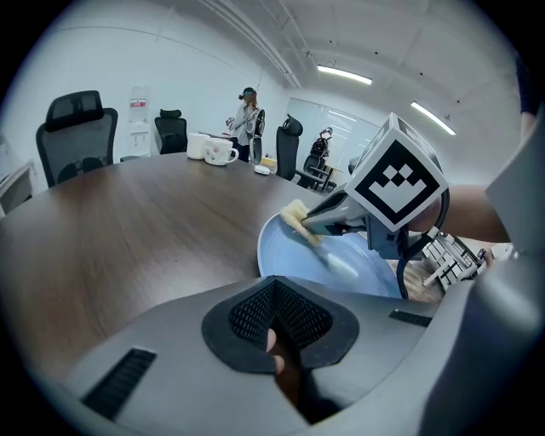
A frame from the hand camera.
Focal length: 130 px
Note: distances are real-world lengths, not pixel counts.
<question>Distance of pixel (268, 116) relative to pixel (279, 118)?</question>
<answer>approx. 0.724 m</answer>
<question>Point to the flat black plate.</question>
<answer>can't see any flat black plate</answer>
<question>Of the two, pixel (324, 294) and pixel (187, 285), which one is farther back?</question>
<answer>pixel (187, 285)</answer>
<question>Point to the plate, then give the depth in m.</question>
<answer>(295, 249), 0.194 m</answer>
